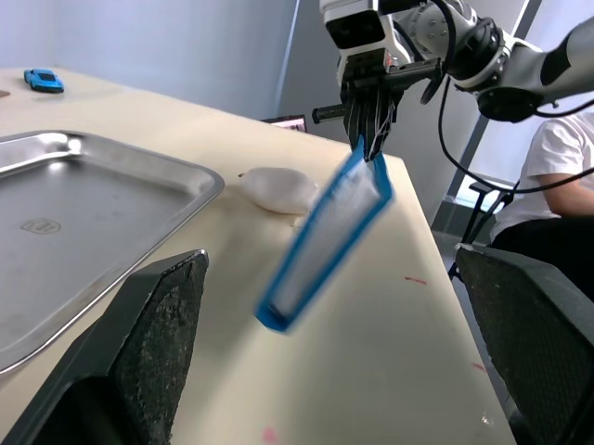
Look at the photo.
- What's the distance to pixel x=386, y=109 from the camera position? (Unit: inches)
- 12 inches.
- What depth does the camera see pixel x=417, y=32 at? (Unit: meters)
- 0.38 meters.
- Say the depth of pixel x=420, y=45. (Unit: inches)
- 15 inches.
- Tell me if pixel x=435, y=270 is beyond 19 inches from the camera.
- No.
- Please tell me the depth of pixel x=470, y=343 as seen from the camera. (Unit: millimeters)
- 262 millimeters.
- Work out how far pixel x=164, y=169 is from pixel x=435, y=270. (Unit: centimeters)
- 30 centimeters.
